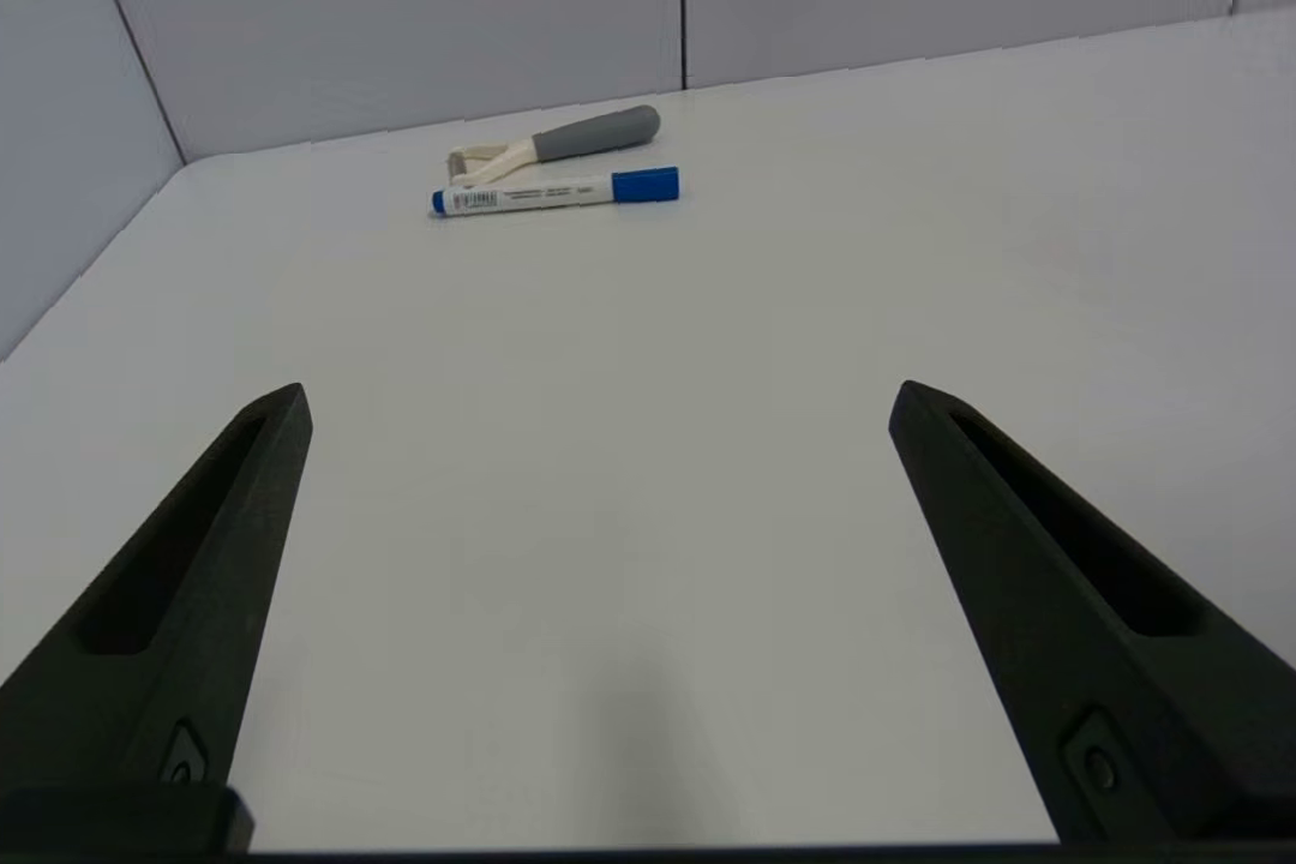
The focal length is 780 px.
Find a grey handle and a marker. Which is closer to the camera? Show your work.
Grey handle: pixel (613, 130), depth ≈ 51.1 cm
Marker: pixel (651, 184), depth ≈ 44.3 cm
Depths: 44.3 < 51.1
Answer: marker
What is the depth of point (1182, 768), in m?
0.07
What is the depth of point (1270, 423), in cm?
25.8
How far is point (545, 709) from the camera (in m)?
0.21
